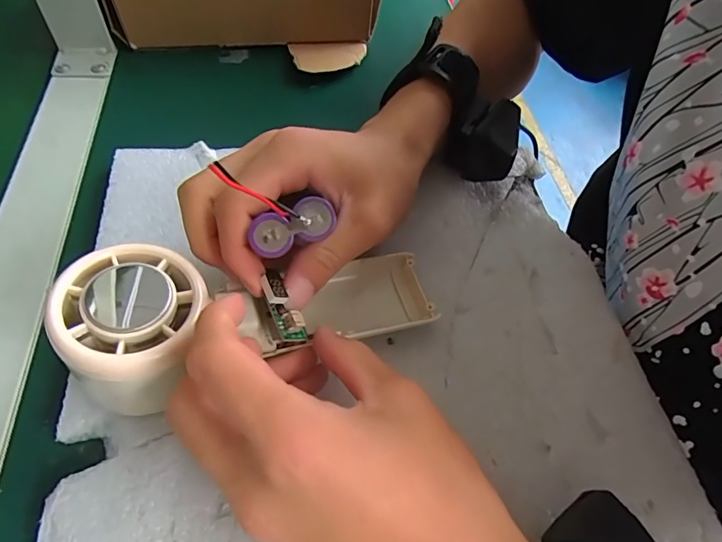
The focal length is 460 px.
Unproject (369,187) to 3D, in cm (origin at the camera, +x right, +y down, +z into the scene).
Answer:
(0.4, -3.8, 21.1)

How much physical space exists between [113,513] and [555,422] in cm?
19.6

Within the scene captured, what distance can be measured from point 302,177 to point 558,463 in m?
0.173

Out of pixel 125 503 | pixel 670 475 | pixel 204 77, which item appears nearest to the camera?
pixel 125 503

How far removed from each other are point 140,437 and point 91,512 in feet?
0.100

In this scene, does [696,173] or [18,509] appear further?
[696,173]

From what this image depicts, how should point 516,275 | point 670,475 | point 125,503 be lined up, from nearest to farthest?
1. point 125,503
2. point 670,475
3. point 516,275

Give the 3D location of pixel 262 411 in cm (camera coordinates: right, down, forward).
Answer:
(-2.8, 4.1, 13.3)

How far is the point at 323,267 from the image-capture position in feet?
0.672

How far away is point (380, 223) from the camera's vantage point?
0.211 meters

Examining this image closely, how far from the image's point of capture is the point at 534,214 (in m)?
0.294

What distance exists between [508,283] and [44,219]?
273 millimetres

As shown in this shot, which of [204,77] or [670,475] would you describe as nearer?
[670,475]

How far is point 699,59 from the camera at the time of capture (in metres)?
0.213

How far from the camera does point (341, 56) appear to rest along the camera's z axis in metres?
0.375

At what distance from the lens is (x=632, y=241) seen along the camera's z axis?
24.9 centimetres

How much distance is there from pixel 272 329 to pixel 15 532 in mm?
128

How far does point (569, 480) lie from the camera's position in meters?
0.205

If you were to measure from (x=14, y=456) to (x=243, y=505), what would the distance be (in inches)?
5.09

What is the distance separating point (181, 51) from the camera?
36.7cm

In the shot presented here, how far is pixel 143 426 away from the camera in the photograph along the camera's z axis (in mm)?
198

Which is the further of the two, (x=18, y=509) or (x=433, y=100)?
(x=433, y=100)

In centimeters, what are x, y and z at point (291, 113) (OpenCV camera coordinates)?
(-5.6, -12.7, 37.2)
